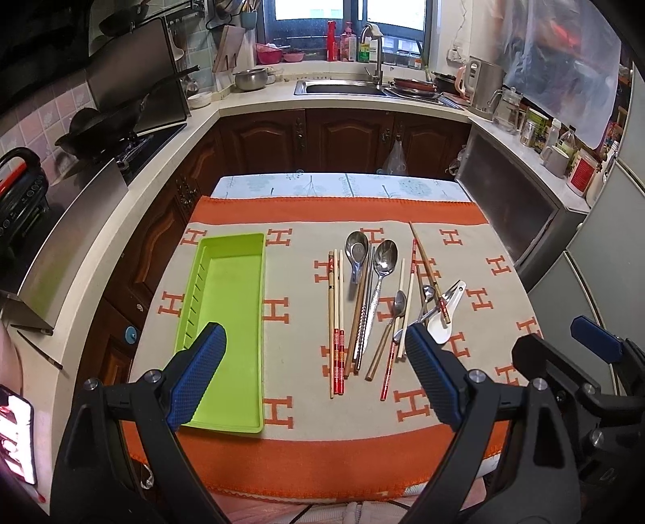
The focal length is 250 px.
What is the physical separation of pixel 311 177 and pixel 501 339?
551 millimetres

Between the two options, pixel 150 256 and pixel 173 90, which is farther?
pixel 173 90

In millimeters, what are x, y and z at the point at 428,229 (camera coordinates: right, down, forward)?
(232, -50, 476)

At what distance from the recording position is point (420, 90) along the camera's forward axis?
92.5 centimetres

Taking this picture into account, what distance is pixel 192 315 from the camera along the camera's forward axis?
324mm

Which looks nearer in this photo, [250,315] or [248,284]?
[250,315]

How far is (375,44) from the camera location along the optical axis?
1.018 meters

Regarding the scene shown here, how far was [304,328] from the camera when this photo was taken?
0.339m

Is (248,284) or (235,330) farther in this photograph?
(248,284)

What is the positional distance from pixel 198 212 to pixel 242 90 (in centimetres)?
88.9

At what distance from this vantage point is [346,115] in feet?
2.882

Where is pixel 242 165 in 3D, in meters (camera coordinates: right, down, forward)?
(-0.326, -0.389, 1.021)

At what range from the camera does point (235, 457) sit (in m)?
0.213

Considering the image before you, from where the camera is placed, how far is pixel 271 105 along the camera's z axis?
0.827 metres

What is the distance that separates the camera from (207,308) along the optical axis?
0.354 meters

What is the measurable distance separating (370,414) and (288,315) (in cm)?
18.1

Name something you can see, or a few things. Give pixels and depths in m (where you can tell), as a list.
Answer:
- beige cloth (294, 282): 0.392 m
- table (339, 184): 0.588 m
- green tray (230, 323): 0.340 m
- sink (339, 87): 1.025 m
- smaller metal spoon (399, 302): 0.355 m
- wok (101, 125)

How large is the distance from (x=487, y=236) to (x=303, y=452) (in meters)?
0.540
